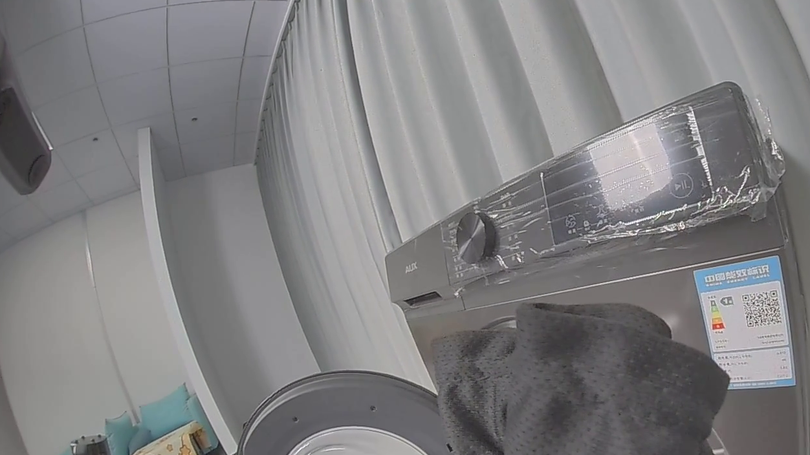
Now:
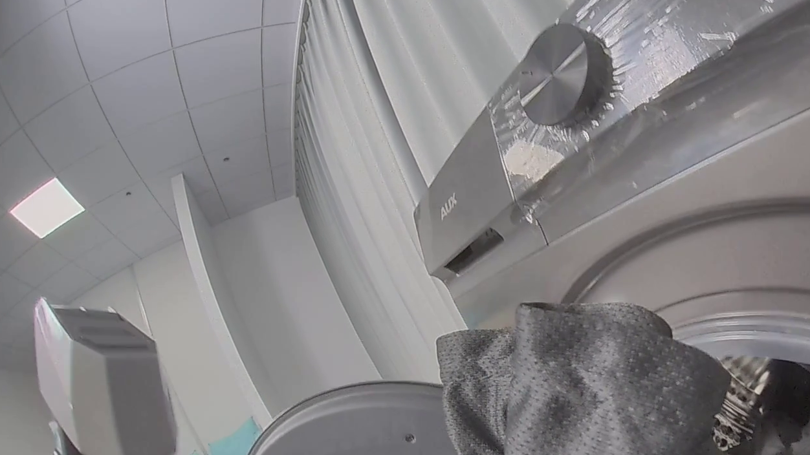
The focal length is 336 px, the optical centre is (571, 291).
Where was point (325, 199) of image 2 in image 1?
[286, 178]
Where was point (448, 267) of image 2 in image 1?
[406, 301]
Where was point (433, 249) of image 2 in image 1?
[398, 288]
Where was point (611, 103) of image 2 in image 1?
[497, 259]
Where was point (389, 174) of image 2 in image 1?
[354, 177]
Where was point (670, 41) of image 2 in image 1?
[520, 245]
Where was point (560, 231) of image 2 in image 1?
[471, 305]
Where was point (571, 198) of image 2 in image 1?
[477, 292]
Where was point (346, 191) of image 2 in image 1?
[309, 178]
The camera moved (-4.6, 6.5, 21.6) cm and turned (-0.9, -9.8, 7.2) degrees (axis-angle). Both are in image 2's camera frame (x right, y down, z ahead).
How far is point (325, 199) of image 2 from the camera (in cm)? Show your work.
Match in image 1: (286, 178)
Lens distortion: too large to triangulate
Depth ≈ 229.1 cm
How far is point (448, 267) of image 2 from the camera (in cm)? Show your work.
Match in image 1: (406, 301)
Lens distortion: too large to triangulate
Depth ≈ 36.3 cm
